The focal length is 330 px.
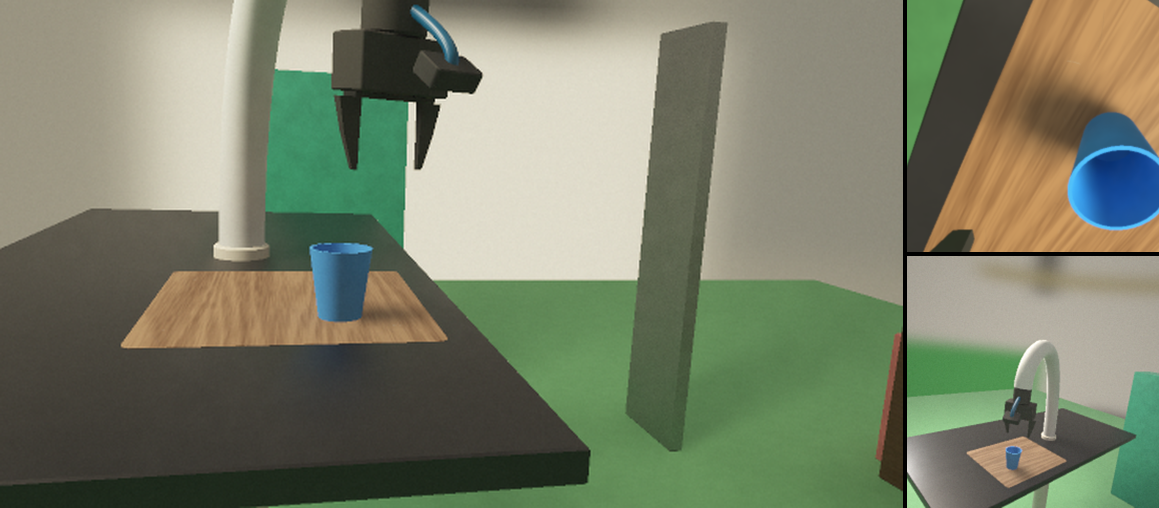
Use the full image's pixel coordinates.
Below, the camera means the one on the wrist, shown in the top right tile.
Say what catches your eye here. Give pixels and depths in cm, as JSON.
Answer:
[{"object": "cup", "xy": [1117, 175], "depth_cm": 28.0}]

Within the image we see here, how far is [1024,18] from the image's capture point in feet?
0.863

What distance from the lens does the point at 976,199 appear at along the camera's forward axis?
343mm

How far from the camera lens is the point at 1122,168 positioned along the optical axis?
28.6 cm

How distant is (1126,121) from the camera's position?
10.31 inches

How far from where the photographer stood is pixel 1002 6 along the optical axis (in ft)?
0.860

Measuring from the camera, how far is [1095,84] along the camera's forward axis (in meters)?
0.275
